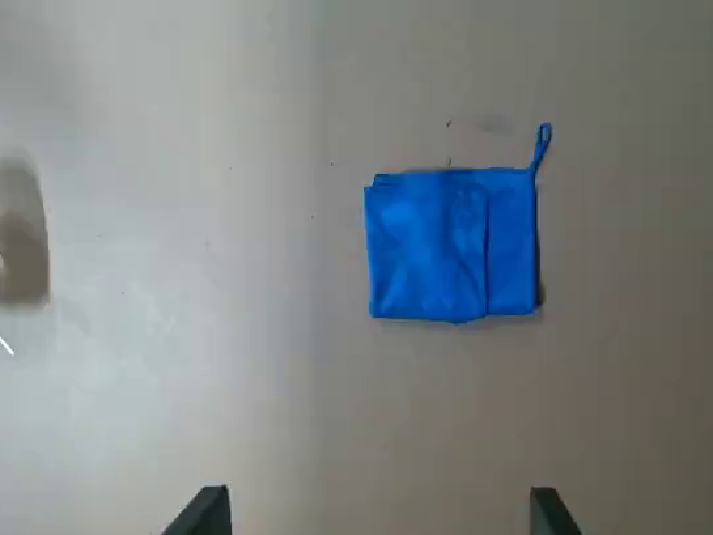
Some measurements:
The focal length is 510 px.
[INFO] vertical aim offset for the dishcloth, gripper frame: 8.3 centimetres up
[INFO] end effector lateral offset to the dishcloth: 4.5 centimetres right
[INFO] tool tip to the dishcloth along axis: 36.2 centimetres
